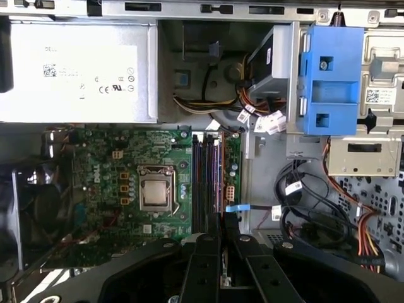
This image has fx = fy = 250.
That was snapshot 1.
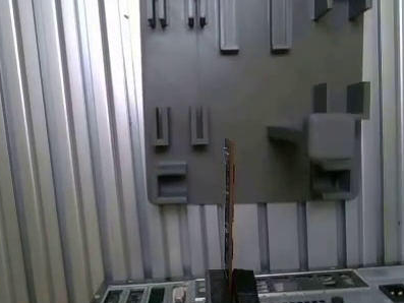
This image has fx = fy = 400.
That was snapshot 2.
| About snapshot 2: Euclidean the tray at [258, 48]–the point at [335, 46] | 7.1 cm. |
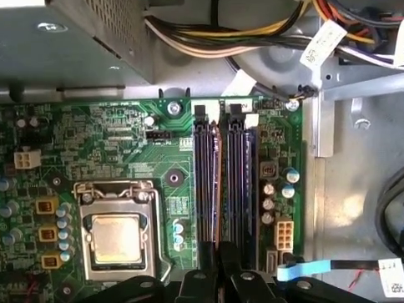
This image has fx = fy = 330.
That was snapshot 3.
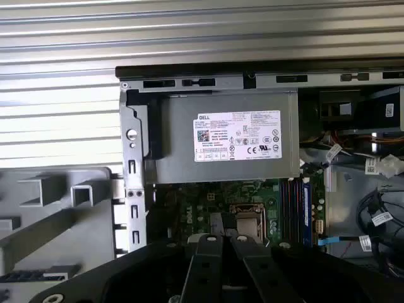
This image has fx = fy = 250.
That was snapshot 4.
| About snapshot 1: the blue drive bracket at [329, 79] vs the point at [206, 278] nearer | The point at [206, 278]. |
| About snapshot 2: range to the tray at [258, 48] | 37.5 cm. |
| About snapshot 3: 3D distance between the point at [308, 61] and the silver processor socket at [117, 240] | 15.5 cm. |
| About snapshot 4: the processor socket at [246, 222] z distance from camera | 36.8 cm. |
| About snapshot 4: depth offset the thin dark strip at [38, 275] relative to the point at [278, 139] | 14.7 cm. |
